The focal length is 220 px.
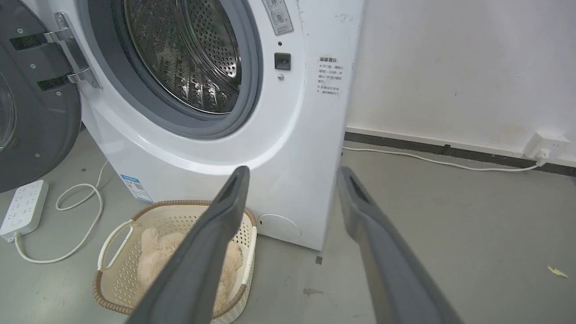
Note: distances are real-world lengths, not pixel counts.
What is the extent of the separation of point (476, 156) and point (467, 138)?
9.0 cm

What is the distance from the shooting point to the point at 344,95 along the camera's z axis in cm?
29.0

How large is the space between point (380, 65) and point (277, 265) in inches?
28.30

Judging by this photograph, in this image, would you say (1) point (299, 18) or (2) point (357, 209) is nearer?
(2) point (357, 209)

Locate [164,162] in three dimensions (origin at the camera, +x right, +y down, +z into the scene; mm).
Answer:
(-294, 6, 524)

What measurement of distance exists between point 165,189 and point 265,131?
0.395m

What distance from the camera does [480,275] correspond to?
0.537 m

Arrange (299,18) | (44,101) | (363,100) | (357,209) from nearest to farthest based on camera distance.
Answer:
(357,209) < (299,18) < (44,101) < (363,100)

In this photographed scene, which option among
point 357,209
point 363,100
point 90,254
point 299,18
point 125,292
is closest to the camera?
point 357,209

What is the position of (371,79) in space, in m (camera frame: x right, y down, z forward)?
(0.303, -0.291, 0.792)

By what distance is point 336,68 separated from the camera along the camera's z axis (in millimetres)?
272

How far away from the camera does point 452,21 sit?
621 mm

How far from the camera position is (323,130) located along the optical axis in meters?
0.333

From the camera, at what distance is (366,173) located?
82.3 cm

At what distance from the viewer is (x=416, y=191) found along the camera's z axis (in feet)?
2.453

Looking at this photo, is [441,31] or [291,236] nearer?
[291,236]

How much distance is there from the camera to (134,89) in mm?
451

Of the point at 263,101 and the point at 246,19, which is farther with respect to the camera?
the point at 263,101

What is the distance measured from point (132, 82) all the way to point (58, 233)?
23.46 inches

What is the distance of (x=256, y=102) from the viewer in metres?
0.371

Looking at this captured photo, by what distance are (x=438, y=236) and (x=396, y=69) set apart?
54.6 cm

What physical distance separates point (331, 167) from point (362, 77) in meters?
0.562

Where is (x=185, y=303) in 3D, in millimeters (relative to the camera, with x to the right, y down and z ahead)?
(-26, 36, 54)
